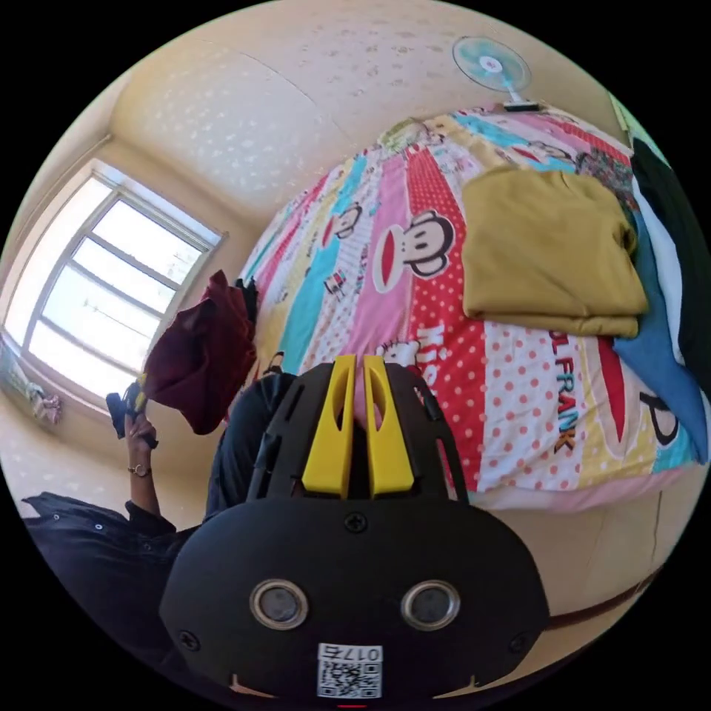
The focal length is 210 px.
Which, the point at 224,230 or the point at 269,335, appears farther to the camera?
the point at 224,230

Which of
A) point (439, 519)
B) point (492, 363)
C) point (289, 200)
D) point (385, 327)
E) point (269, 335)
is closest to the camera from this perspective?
point (439, 519)

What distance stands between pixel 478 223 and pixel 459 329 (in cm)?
16.1

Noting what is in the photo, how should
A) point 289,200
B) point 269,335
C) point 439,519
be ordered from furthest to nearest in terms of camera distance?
point 289,200 → point 269,335 → point 439,519

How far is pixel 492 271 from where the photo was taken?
0.210 m

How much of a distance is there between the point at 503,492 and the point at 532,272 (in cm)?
25.0

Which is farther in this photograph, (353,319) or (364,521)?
(353,319)

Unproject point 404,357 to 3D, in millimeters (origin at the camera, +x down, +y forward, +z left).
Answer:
(-7, 277, -65)

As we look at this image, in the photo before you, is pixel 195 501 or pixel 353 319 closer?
pixel 353 319

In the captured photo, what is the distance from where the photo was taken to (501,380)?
0.197m

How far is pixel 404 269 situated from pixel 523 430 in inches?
12.34

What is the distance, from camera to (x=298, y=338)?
47.0 cm

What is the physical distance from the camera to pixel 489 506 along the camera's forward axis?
176 mm

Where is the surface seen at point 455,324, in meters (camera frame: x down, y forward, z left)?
(-0.051, 0.252, -0.130)

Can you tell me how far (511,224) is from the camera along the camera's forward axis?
18.7cm

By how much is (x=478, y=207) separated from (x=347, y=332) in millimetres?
305

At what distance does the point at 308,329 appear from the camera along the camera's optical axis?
1.505 feet

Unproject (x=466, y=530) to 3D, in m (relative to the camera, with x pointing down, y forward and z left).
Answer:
(0.045, 0.040, -0.030)

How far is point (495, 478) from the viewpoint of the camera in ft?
0.553

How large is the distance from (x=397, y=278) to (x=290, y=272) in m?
0.471

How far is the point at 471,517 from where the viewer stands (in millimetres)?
43

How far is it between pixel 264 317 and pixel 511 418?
0.710 m

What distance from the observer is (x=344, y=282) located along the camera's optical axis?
45.2 cm
